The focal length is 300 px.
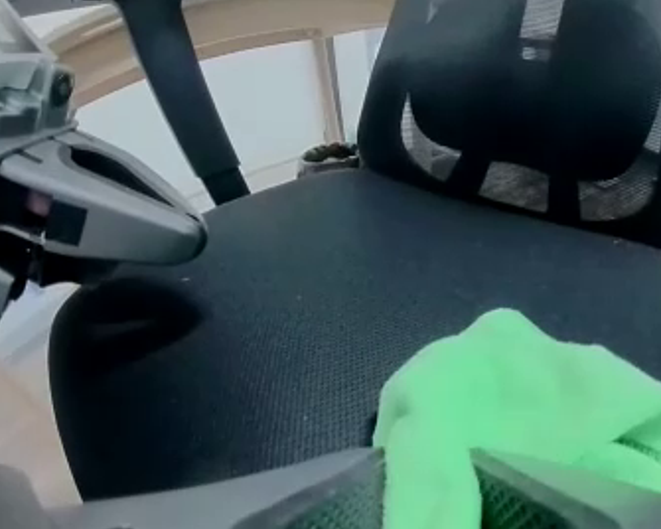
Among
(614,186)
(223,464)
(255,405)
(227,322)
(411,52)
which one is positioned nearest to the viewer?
(223,464)

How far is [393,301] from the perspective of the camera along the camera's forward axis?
182mm

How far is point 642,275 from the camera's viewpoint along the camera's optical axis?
15.0 centimetres

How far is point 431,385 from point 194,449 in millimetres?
107

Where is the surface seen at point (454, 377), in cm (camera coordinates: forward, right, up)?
(10.4, 4.7, -4.5)

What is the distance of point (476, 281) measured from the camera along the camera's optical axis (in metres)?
0.18

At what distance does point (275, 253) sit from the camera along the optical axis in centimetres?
24.6

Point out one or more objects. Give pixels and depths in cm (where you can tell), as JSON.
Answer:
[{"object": "black chair seat", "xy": [314, 281], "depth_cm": 21.1}, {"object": "green cloth", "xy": [557, 401], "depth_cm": 8.1}, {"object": "mesh backrest", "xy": [557, 81]}]

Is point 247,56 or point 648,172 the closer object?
point 648,172

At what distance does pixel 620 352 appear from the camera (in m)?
0.10

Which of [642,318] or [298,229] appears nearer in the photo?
[642,318]

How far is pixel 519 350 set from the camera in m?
0.10

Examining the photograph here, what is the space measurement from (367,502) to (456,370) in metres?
0.06

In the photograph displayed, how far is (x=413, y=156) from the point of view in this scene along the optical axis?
42.4 cm

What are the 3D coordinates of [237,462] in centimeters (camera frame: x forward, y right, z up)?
(11.1, -4.3, -7.9)

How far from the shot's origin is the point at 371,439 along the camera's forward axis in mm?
113

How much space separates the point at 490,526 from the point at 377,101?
0.47 m

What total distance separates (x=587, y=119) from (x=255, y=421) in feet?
1.34
